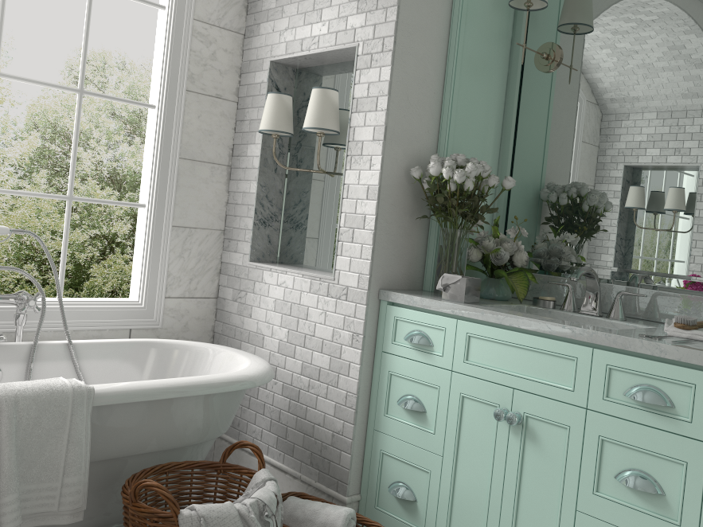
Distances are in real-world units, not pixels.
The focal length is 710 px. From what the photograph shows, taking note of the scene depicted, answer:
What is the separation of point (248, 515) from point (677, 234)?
2.04 meters

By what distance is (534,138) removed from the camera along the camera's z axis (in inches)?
136

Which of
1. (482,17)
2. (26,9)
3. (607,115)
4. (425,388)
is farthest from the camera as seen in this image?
(26,9)

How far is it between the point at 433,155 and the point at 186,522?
5.88ft

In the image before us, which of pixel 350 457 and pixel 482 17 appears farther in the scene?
pixel 482 17

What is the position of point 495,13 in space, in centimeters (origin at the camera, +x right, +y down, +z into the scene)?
(72, -124, 345)

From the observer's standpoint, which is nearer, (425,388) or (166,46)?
(425,388)

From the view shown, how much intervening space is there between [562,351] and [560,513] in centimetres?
56

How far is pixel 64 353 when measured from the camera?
3.20 m

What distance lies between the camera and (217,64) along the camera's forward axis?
387 centimetres

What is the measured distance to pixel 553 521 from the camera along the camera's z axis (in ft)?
8.26

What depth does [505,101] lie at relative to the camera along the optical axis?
3572 mm

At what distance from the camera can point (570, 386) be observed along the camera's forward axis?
249 centimetres

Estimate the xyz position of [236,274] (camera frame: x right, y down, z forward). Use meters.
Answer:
(-0.63, 0.06, 3.90)

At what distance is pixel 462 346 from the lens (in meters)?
2.83

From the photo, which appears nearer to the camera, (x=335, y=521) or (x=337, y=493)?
(x=335, y=521)

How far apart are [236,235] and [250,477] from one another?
1617 millimetres

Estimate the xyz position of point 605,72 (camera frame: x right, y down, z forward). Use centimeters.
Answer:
(117, -88, 319)

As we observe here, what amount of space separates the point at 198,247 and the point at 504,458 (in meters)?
2.06

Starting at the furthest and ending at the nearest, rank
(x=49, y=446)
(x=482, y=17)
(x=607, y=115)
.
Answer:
(x=482, y=17)
(x=607, y=115)
(x=49, y=446)

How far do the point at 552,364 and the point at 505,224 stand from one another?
45.8 inches

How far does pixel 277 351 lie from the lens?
3.60 metres

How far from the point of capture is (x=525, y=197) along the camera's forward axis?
348 cm
